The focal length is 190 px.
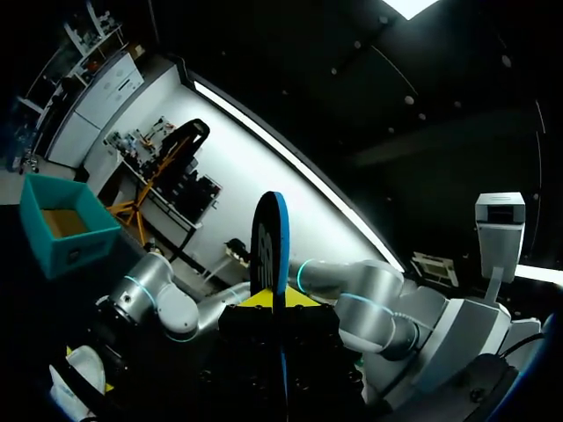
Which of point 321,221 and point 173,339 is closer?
point 173,339

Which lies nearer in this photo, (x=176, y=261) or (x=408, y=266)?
(x=176, y=261)

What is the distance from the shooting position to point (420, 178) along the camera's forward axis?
2.10 m

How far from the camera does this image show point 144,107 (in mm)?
2274

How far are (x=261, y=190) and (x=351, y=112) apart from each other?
6.221 feet

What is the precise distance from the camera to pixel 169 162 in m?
2.06

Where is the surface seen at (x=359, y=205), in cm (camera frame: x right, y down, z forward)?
(150.3, -19.6, 331.3)

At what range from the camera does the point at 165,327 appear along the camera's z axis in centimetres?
29.7

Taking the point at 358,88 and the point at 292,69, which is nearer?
the point at 358,88

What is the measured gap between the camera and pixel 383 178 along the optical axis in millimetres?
2788

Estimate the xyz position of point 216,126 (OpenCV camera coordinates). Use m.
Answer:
(-1.116, -1.577, 2.876)

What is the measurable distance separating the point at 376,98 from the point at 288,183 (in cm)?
202.6

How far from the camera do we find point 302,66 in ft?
6.39

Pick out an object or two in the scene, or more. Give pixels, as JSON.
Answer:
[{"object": "shoe", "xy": [88, 365]}, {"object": "insole", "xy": [268, 247]}]

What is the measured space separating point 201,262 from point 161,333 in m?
2.71

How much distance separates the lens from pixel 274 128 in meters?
2.82

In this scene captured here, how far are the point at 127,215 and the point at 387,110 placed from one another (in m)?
3.68

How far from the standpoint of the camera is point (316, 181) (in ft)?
10.21
